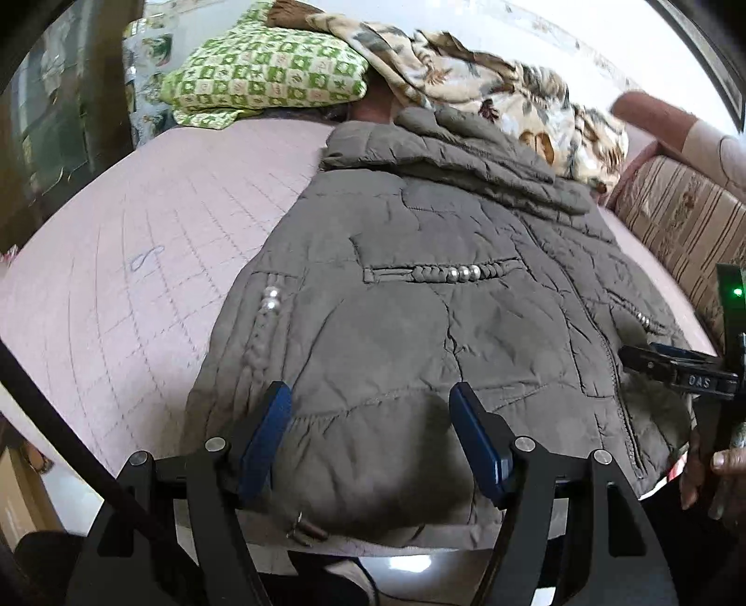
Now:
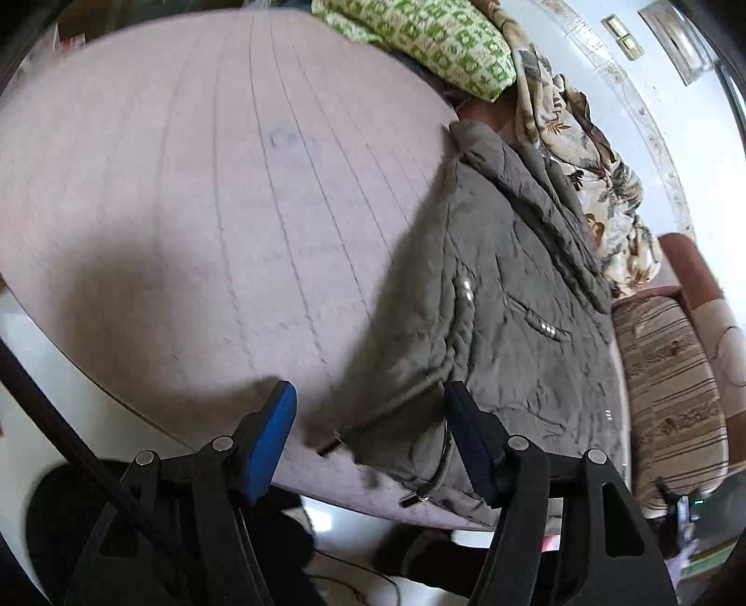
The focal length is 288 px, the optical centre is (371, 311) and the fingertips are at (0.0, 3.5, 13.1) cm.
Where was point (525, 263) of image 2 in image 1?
[417, 220]
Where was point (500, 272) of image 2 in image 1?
[358, 251]
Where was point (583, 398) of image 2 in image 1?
[571, 325]
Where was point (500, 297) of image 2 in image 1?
[351, 279]
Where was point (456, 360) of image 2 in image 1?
[253, 376]
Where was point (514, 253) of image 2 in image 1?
[387, 220]
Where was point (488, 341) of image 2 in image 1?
[304, 339]
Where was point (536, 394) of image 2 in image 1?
[458, 361]
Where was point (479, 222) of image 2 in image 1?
[317, 219]
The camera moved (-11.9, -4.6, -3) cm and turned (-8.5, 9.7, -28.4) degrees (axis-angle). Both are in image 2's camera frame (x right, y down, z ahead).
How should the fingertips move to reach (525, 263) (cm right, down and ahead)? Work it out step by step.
Match in image 1: (417, 220)
Lens distortion: too large to triangulate
Depth by eye ~ 25.9 cm
Right of the camera ~ 15.5 cm
Down from the camera ~ -4.8 cm
Offset = (right, down, depth) - fingertips = (15.5, -4.8, 25.9) - (0.0, 3.5, 13.1) = (15.5, -8.3, 12.8) cm
Between the fingers? no
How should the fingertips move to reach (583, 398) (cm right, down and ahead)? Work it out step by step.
Match in image 1: (571, 325)
Lens distortion: too large to triangulate
Depth by eye ~ 22.8 cm
Right of the camera ~ 21.9 cm
Down from the camera ~ 9.0 cm
Offset = (right, down, depth) - fingertips = (21.9, 9.0, 22.8) - (0.0, 3.5, 13.1) = (21.9, 5.5, 9.7) cm
Between the fingers? no
